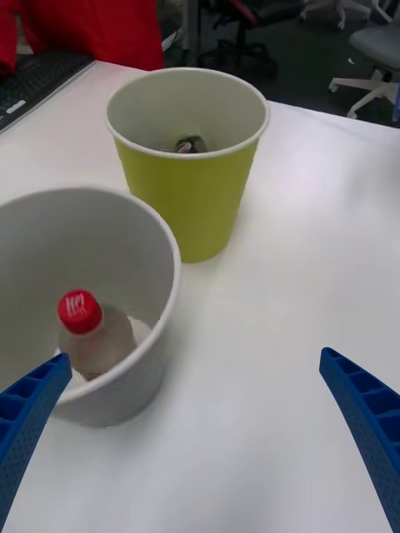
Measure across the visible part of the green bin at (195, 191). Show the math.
True span ≈ 18.1 cm
Opposite edges: (113, 137), (246, 181)
Span in pixels = sqrt((246 - 113)^2 + (181 - 137)^2) = 140 px
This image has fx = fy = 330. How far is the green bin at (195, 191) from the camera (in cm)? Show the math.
Distance from the camera = focal length * true span / span in pixels = 330 * 18.1 / 140 = 42.7 cm
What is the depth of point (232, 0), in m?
2.134
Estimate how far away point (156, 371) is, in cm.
32.9
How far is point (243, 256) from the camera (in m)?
0.560
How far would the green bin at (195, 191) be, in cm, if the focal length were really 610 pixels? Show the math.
Distance from the camera = focal length * true span / span in pixels = 610 * 18.1 / 140 = 78.9 cm
